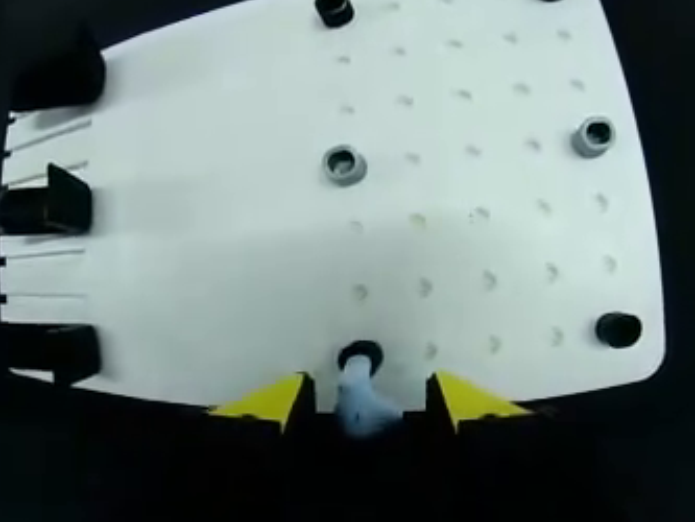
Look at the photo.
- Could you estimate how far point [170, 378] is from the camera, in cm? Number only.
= 15.6
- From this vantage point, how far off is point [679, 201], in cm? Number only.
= 11.8
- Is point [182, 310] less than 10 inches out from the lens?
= yes
